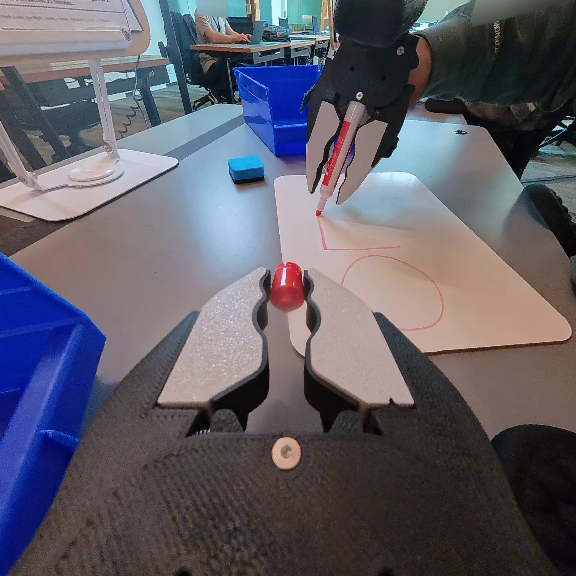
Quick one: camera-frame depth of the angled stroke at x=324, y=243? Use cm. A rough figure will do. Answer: The camera is 27 centimeters from the angled stroke at x=324, y=243.
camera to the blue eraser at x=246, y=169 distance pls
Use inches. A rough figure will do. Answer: Estimated at 14 inches.
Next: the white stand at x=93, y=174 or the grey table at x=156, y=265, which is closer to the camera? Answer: That would be the grey table.
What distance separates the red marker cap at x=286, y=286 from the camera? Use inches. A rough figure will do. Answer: Maybe 5 inches.
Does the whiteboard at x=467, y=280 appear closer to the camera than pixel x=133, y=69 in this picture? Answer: Yes
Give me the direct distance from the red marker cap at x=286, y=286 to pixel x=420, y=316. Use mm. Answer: roughly 143 millimeters
